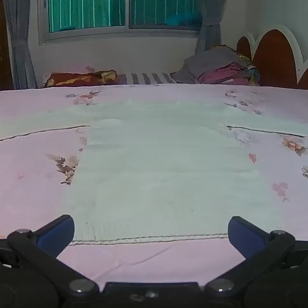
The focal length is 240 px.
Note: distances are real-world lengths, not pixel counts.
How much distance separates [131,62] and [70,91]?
4.873 ft

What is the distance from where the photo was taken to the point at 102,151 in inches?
19.92

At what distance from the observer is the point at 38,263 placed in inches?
2.62

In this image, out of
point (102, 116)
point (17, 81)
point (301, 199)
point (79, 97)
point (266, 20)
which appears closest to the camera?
point (301, 199)

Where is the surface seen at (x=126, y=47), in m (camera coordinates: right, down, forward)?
(-0.263, -1.030, 2.110)

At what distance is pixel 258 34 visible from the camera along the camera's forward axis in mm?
1809

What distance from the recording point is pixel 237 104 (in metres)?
0.802

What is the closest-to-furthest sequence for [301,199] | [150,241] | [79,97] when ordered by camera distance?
1. [150,241]
2. [301,199]
3. [79,97]

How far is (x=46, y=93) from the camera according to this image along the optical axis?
84.7 cm

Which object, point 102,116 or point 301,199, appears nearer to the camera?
point 301,199

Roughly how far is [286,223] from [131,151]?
0.340m

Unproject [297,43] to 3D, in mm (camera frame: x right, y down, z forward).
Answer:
(1003, -784, 1305)

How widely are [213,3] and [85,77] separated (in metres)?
1.406

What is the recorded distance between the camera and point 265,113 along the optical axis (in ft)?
2.424

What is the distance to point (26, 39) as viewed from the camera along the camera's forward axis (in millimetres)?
1827

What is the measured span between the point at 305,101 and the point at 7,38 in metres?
2.467

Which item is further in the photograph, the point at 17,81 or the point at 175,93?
the point at 17,81

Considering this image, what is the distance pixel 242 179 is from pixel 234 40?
2.200m

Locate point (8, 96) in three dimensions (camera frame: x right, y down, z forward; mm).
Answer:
(-607, -246, 834)

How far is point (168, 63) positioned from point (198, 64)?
0.432 m

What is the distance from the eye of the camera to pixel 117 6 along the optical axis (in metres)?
1.954

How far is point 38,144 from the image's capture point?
52.6 cm

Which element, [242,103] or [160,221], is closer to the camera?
[160,221]
